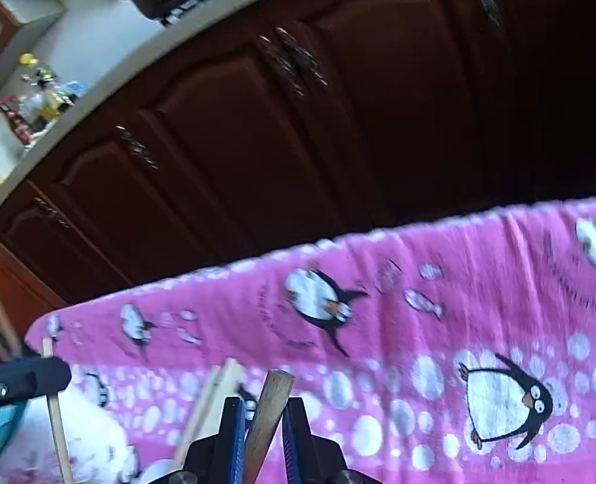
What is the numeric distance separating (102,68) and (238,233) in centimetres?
91.9

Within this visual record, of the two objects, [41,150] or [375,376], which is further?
[41,150]

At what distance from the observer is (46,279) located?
1160 millimetres

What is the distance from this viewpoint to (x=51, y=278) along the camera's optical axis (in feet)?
3.779

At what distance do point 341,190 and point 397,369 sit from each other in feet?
2.307

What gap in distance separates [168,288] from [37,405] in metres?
0.153

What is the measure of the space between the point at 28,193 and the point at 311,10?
93.0 cm

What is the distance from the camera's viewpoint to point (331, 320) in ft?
0.753

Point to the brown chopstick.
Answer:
(267, 430)

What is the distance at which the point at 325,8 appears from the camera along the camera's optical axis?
1.965 ft

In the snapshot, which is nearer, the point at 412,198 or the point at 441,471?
the point at 441,471

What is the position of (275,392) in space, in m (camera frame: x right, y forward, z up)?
(-0.007, 0.111, -0.049)

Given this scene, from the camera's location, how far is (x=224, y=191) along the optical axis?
903 millimetres

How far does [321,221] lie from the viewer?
0.944 m

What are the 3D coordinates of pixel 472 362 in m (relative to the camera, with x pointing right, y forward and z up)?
(0.100, 0.181, -0.062)

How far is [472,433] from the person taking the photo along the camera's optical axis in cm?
16.3

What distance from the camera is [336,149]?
31.68 inches

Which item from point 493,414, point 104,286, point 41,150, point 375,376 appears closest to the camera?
point 493,414
